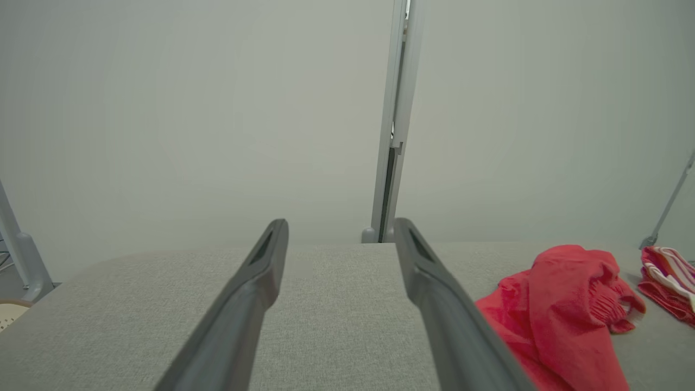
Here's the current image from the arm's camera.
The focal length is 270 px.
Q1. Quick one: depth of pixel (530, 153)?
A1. Its depth is about 0.78m.

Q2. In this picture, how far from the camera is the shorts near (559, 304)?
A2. About 0.24m.

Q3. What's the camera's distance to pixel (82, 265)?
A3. Approximately 0.74m.

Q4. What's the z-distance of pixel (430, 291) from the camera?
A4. About 0.07m.

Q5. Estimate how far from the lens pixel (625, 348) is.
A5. Looks like 0.28m.

